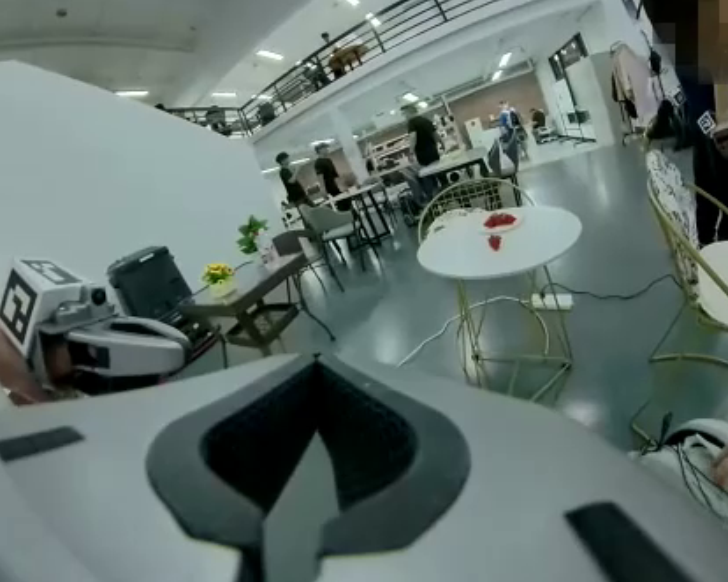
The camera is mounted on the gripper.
At which pixel can you see a strawberry, and how far away, in m? Not visible? Then just say none.
Answer: (495,241), 0.7 meters
Taking 0.1 meters as the threshold, is the surface at (183,394) beyond it from the camera?
Answer: Nope.
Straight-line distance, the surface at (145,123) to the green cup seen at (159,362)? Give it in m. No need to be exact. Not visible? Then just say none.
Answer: none
How far away from the viewer does the surface at (250,183) sit? Give it in m. No need to be exact.
Answer: 3.9 meters.
